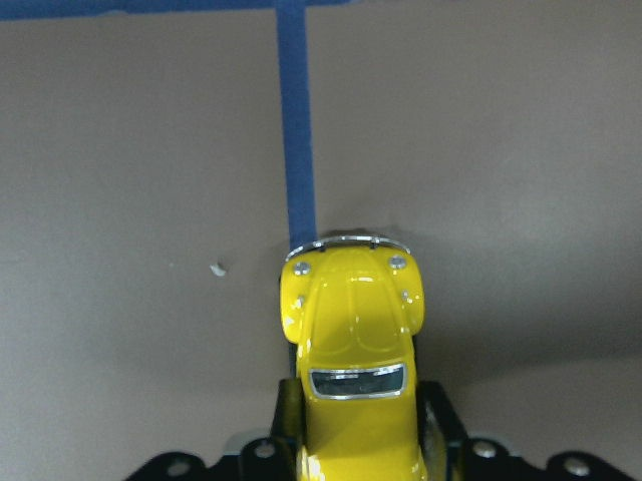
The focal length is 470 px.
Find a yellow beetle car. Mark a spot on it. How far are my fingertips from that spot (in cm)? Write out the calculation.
Where the fingertips would meet: at (359, 409), depth ≈ 16.0 cm
Yellow beetle car: at (351, 288), depth ≈ 14.8 cm
Ahead = object depth - fingertip depth = 14.8 - 16.0 = -1.2 cm
Right of the fingertips ≈ -0.4 cm
Down from the fingertips ≈ -4.3 cm
Total distance = √(ahead² + right² + down²) = √((-1.2)² + (-0.4)² + (-4.3)²) = 4.5 cm
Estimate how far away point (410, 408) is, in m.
0.140
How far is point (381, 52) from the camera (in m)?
0.161
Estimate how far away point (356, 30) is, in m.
0.160
